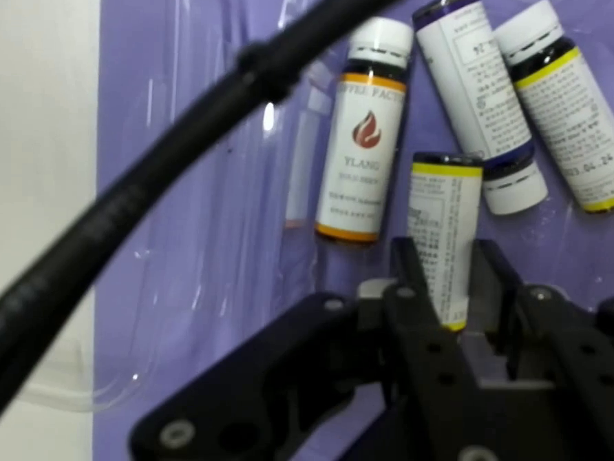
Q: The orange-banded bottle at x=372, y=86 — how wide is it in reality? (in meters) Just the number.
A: 0.023
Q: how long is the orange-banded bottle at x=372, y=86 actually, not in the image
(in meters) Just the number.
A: 0.077
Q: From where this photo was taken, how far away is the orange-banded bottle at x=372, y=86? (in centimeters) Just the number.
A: 16.7
